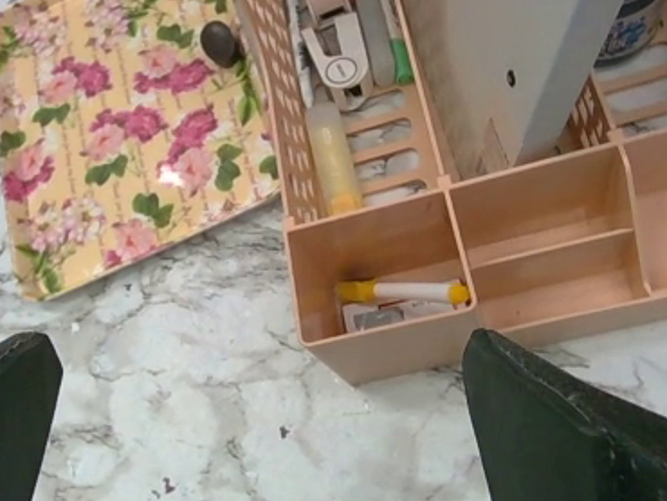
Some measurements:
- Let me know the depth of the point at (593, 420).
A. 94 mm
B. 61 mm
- A
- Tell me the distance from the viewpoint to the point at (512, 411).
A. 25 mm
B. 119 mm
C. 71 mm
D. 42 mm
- B
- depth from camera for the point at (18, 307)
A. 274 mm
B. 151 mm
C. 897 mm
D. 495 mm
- D
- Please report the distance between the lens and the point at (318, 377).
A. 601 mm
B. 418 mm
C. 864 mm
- B
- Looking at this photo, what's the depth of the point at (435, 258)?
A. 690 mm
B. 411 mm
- B
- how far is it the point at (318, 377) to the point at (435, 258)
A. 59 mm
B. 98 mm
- B
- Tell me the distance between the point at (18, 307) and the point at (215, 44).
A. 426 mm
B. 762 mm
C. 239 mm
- C
